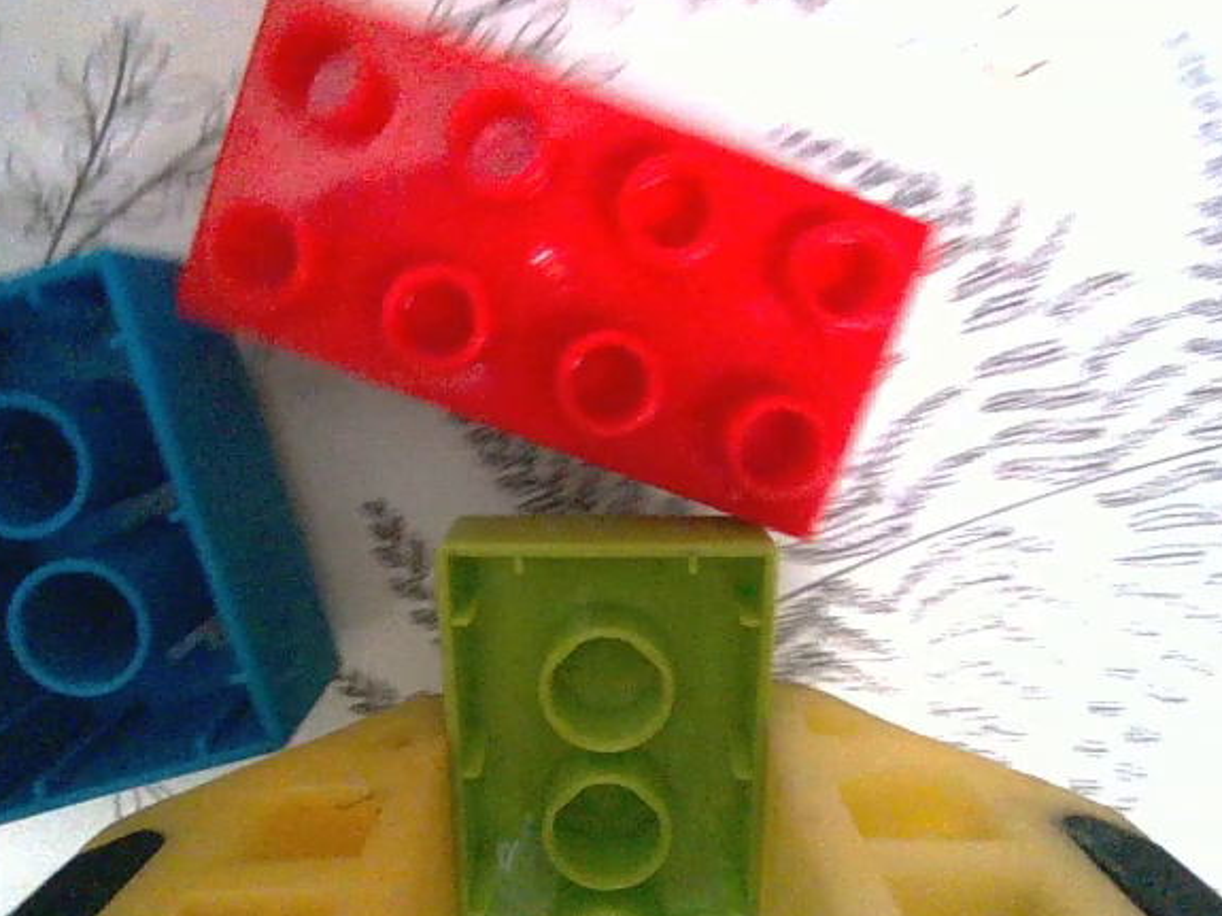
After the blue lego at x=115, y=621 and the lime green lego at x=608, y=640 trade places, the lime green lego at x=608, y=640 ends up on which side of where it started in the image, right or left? left
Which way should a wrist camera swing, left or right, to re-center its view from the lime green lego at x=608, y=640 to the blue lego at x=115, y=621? left
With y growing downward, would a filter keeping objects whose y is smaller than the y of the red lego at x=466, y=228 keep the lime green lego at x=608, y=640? no
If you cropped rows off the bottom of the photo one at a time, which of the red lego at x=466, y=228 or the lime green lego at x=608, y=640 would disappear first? the lime green lego
